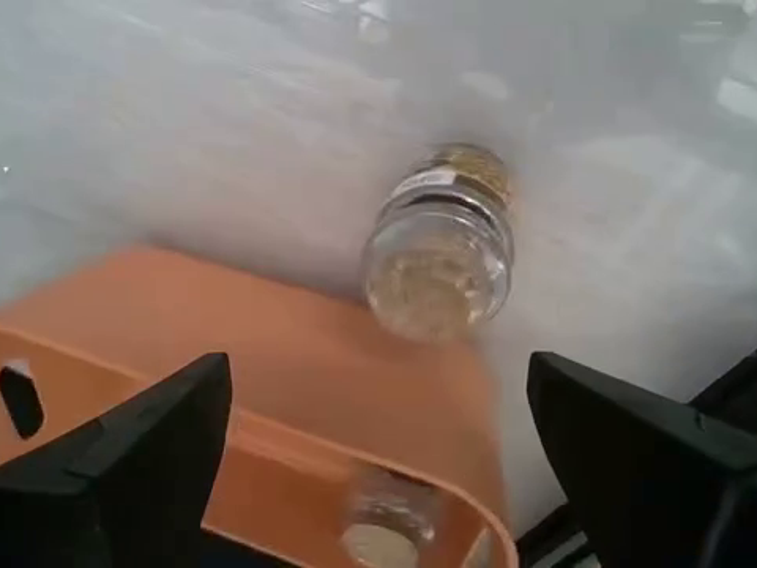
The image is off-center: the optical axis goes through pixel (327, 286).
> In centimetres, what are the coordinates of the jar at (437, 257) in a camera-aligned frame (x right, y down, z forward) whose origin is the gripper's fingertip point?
(1.5, -2.5, 1.5)
